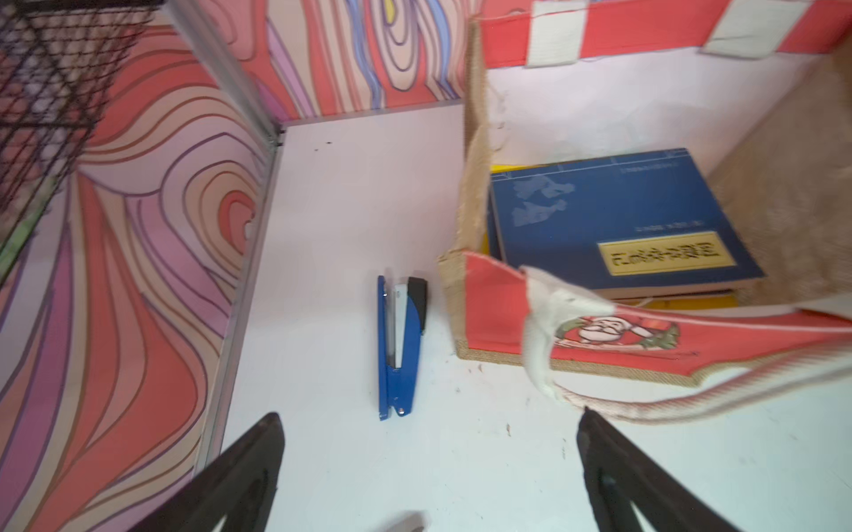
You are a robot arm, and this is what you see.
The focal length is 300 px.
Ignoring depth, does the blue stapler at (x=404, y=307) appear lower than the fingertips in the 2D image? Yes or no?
no

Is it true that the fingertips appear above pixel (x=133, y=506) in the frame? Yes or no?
yes

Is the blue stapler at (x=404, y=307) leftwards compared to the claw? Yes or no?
yes

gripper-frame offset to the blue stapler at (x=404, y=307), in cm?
left 2.8 centimetres; down 12.0 centimetres; forward 23.4 centimetres

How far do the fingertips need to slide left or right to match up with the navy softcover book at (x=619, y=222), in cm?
right 16.6 centimetres

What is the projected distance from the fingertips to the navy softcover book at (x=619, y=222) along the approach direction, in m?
0.181 metres

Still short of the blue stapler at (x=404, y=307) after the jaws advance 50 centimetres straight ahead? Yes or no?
no

